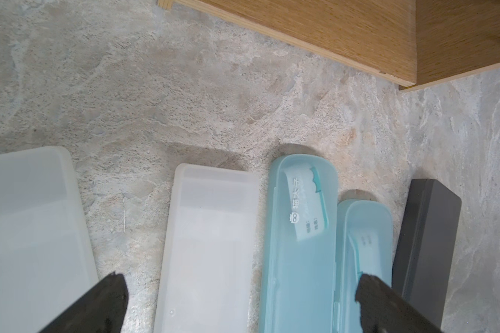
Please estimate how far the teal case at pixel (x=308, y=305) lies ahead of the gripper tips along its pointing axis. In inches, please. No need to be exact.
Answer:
Estimated 3 inches.
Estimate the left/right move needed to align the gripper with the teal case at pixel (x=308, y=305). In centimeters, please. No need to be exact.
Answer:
Should be 6 centimeters right.
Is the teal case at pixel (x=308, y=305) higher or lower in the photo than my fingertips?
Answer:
In the photo, the teal case at pixel (x=308, y=305) appears lower than the fingertips.
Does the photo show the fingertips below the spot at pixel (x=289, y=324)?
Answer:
No.
